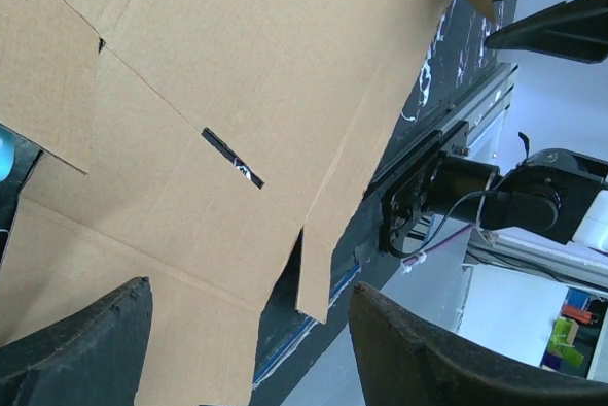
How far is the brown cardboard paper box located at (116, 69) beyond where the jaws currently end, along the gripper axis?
70 millimetres
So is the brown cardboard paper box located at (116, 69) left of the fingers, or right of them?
left
